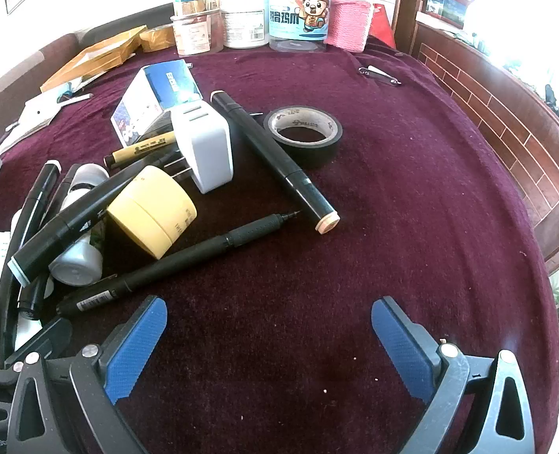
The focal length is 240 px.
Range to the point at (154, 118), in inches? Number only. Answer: 5.0
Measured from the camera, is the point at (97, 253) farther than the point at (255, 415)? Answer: Yep.
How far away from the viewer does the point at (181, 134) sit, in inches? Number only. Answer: 4.9
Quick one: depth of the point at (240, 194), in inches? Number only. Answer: 5.9
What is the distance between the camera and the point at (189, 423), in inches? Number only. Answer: 3.1
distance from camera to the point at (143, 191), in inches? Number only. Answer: 3.9
